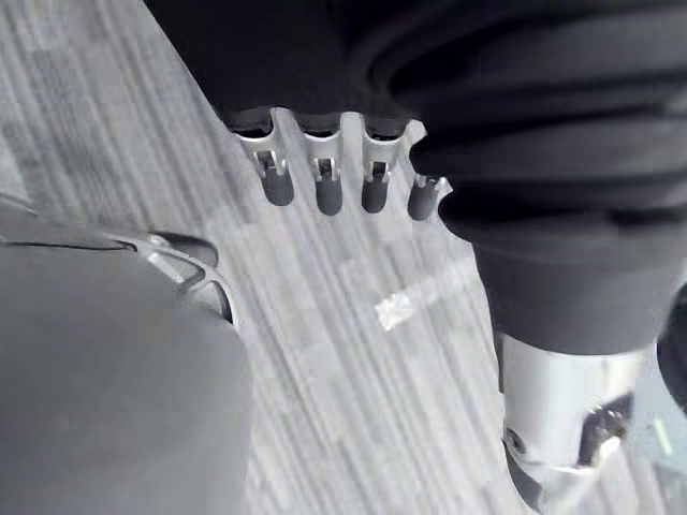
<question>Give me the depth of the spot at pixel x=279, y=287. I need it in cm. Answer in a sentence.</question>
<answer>The camera is separated from the spot at pixel x=279, y=287 by 54.8 centimeters.</answer>
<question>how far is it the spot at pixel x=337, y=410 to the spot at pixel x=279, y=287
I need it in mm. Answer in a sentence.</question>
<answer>The spot at pixel x=279, y=287 lies at a distance from the spot at pixel x=337, y=410 of about 243 millimeters.</answer>
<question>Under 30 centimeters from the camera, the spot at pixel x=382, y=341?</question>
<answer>no</answer>
